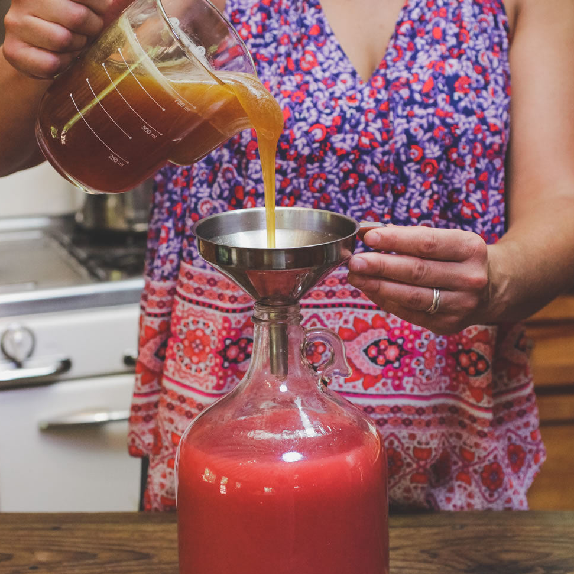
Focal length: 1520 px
Operator: does point (545, 27) sit closer to the lens than the stainless steel funnel at pixel (281, 262) does
(yes/no)
Robot: no
Operator: So how far away from us is point (31, 11) in this picture (metres)?
Robot: 1.42 m
Operator: Give the 3D distance separating point (545, 27) and the stainless steel funnel at pixel (281, 262). (in metres)
Robot: 0.59 m
Operator: I want to know how far point (369, 174) is from point (529, 23). (in metres)
Robot: 0.26 m
